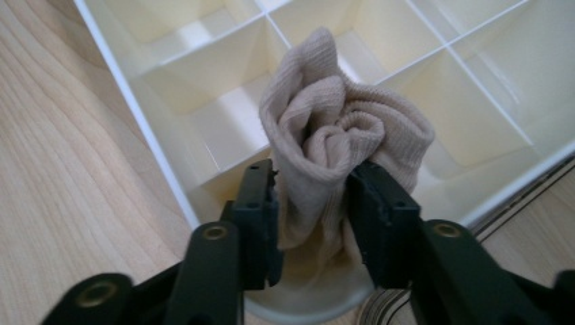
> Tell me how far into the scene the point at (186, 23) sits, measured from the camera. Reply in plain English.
7.4 in, roughly.
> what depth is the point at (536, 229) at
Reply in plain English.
The point at (536, 229) sits about 6.3 in away.
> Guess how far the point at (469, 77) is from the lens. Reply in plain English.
The point at (469, 77) sits about 5.2 in away.
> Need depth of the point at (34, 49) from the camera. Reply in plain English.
7.3 in from the camera.
